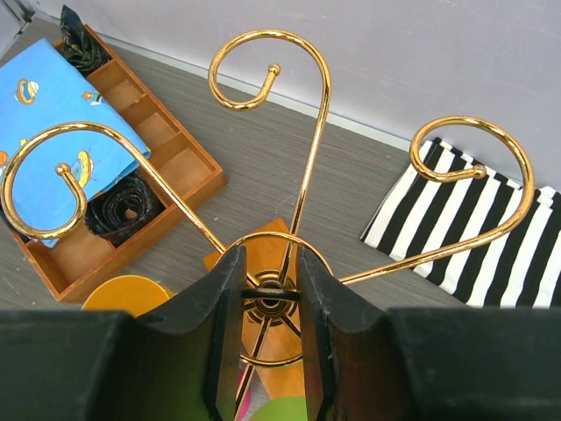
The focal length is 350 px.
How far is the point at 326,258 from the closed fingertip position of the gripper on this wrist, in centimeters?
33.5

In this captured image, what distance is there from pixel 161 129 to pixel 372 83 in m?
0.32

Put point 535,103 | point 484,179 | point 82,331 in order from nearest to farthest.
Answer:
point 82,331, point 535,103, point 484,179

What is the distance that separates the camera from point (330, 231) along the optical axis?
48.5cm

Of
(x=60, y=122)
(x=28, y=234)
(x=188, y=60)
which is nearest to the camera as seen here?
(x=28, y=234)

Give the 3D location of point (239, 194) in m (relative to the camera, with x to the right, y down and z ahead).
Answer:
(-0.052, -0.029, 0.502)

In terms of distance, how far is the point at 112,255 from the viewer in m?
0.43

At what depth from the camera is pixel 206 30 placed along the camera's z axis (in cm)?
50.1

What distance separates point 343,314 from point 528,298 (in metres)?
0.49

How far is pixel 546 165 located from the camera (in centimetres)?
47.1

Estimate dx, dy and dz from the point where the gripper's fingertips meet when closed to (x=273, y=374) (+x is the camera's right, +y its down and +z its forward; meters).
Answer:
(-0.001, 0.174, 0.264)

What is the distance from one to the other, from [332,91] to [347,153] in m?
0.10

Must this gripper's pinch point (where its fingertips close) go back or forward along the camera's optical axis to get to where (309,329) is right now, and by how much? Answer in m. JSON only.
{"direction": "back", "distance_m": 0.063}

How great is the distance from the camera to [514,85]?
1.260 feet

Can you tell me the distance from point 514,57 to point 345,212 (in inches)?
10.21

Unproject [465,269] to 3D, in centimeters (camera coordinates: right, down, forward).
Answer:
(25.4, 7.4, 45.8)

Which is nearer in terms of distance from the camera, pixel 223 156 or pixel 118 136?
pixel 118 136

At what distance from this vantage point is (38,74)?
19.03 inches

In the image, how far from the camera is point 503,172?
51.4 cm

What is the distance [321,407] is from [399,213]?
1.451 ft

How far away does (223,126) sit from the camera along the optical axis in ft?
1.76

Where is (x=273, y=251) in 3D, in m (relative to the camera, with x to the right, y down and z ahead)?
(-0.002, 0.048, 0.452)

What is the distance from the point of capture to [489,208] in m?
0.48

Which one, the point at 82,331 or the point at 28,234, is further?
the point at 28,234

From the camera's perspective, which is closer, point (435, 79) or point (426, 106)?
point (435, 79)

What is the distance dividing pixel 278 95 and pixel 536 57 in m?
0.34

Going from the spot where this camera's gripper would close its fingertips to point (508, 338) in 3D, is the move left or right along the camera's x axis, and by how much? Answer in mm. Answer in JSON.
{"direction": "right", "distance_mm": 24}
